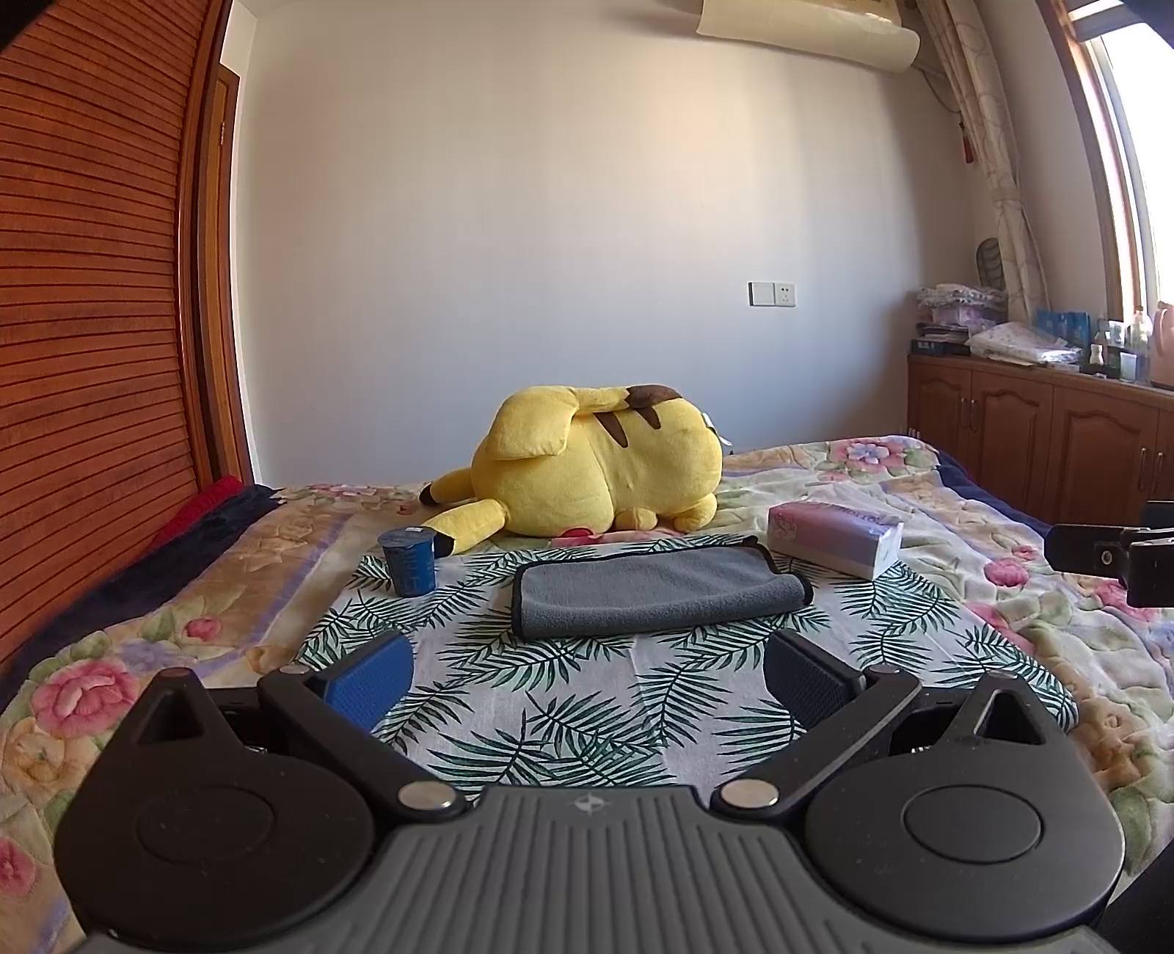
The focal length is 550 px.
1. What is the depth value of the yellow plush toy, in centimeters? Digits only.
77.9
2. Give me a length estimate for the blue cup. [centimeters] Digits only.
7.8
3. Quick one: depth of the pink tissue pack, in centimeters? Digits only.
57.1
